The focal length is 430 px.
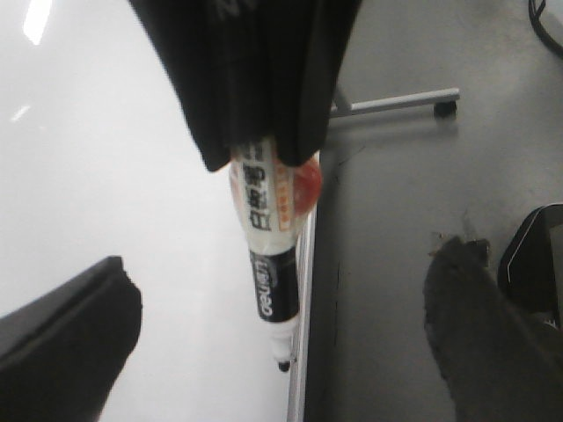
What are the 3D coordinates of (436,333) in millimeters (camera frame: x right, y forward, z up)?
(33, 94, -31)

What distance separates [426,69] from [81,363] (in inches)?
50.38

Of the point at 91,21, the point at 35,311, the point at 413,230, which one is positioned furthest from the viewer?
the point at 413,230

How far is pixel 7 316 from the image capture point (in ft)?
0.249

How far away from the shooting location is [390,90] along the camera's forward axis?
4.102 ft

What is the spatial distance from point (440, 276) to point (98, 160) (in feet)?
0.950

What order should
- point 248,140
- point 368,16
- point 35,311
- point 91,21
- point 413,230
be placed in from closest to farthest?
point 35,311 → point 248,140 → point 91,21 → point 413,230 → point 368,16

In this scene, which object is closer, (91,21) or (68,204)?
(68,204)

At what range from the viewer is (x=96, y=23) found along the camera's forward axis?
14.31 inches

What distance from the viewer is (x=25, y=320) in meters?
0.075

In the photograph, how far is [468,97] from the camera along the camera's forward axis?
114.1 cm

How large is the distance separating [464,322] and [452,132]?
1.128 m

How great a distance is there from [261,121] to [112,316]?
0.182ft

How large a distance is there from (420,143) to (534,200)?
302 millimetres

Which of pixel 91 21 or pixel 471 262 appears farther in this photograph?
pixel 91 21

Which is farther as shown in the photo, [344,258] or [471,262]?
[344,258]

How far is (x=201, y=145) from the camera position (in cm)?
10.4

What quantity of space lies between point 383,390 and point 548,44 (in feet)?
3.090

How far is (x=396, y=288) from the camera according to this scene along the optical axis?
103.9cm

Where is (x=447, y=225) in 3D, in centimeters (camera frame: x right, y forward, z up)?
(39.9, 104.8, -8.2)

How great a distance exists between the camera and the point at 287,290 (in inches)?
4.95

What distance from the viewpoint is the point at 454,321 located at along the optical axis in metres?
0.091

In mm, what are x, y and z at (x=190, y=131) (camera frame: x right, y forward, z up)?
(-22, 101, 14)
